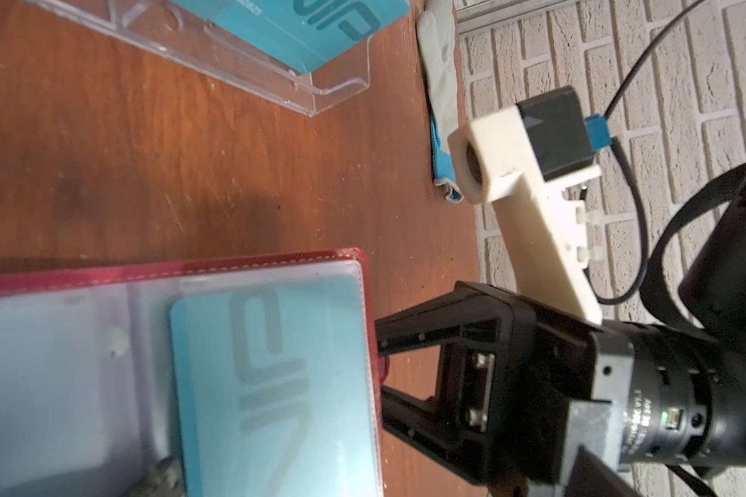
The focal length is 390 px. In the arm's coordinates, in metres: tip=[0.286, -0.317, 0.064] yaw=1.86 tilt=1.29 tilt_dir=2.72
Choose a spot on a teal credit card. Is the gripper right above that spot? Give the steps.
Teal credit card: at (276, 418)
Going straight down, the gripper lands at: (293, 470)
Offset right in the picture ≈ -0.004 m
Offset up in the picture ≈ 0.012 m
Picture right, in the arm's axes = (cos(yaw), sin(yaw)) = (cos(1.86), sin(1.86)) = (-0.285, 0.958)
Picture up, in the arm's axes = (-sin(yaw), cos(yaw)) = (-0.958, -0.285)
Move = offset right · picture right + offset up · picture up = -0.004 · (-0.285, 0.958) + 0.012 · (-0.958, -0.285) = (-0.010, -0.007) m
New position = tip + move = (0.286, -0.317) + (-0.010, -0.007) = (0.276, -0.324) m
Distance to move = √((-0.010)² + (-0.007)²) = 0.012 m
Lined up (within 0.02 m)? 0.012 < 0.02, so yes
